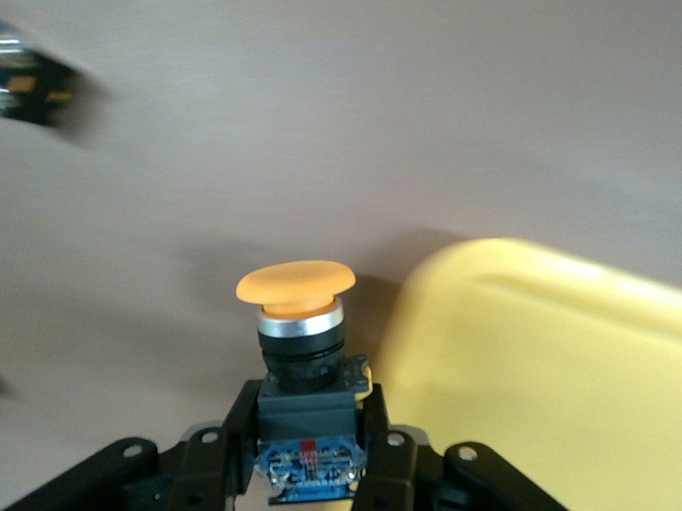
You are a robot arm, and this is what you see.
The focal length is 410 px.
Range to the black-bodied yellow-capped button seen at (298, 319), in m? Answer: 0.13 m.
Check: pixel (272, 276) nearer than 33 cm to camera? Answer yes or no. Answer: Yes.
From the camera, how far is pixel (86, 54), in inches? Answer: 7 in.
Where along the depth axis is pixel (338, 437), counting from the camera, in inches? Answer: 5 in.
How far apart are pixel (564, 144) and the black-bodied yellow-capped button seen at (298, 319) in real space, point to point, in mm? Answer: 149 mm.
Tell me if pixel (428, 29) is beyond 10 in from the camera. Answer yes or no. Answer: No.
